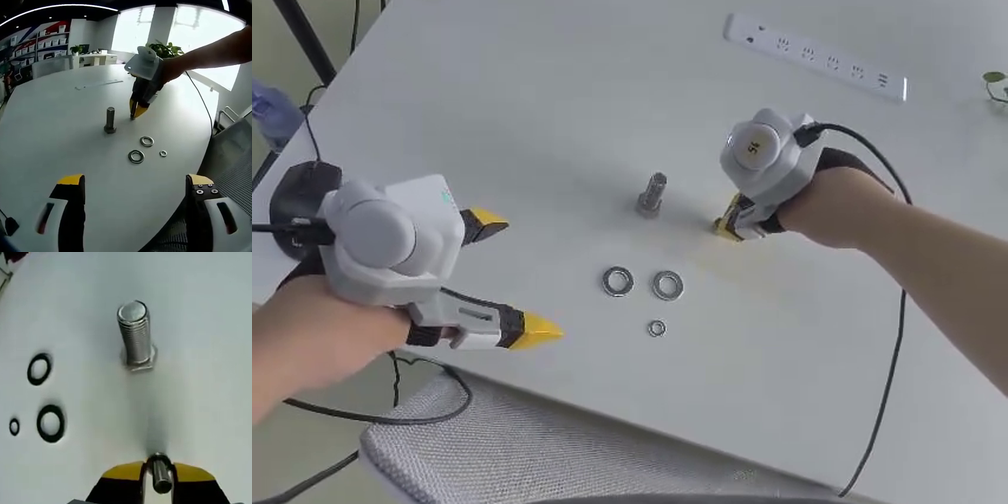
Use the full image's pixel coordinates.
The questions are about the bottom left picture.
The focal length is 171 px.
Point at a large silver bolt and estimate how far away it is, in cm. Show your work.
Pixel: (134, 335)
Endpoints: (122, 336), (149, 331)
Size in pixels = sqrt((149 - 122)^2 + (336 - 331)^2) = 27 px
Physical size ≈ 1.7 cm
Depth = focal length * physical size / size in pixels = 171 * 1.7 / 27 = 10.8 cm
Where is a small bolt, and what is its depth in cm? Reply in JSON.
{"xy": [161, 474], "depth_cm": 10.4}
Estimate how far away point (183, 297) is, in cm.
17.3
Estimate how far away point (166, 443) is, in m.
0.137
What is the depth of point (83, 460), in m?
0.132
